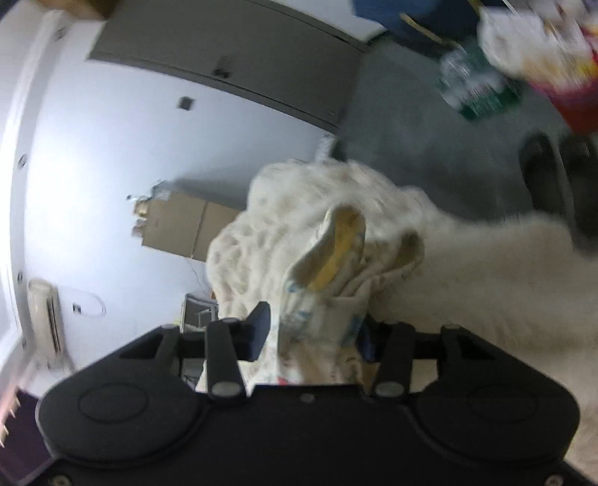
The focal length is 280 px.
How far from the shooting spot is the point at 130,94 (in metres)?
1.499

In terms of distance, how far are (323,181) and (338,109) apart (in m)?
1.715

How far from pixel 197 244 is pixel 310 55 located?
5.213 ft

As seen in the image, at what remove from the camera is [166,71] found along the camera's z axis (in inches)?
59.32

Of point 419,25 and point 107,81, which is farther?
point 107,81

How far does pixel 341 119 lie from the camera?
6.530 ft

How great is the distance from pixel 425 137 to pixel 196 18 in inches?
70.97

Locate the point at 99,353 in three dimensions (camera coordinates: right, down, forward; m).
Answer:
(-2.187, 1.128, 2.112)

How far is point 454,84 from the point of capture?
2.373ft

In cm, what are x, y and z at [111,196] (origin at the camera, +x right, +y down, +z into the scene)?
(-151.9, -36.9, 172.3)

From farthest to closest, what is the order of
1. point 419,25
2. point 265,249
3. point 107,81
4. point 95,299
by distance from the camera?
point 95,299 > point 107,81 > point 419,25 > point 265,249

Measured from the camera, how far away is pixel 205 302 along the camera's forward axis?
220.3 cm

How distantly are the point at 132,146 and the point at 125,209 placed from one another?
1.610 ft

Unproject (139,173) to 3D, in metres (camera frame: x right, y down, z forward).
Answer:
(-1.256, -0.530, 1.738)

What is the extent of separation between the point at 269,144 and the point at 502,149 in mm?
1597

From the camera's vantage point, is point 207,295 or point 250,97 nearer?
point 250,97

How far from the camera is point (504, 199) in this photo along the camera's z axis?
2.267 feet

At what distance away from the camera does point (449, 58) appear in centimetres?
66.9

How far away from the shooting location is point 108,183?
168.2 centimetres

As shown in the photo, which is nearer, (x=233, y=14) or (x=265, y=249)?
(x=265, y=249)

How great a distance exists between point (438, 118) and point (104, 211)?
2.309 m

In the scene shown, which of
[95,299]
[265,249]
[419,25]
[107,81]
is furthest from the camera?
[95,299]

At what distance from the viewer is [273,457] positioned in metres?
0.043
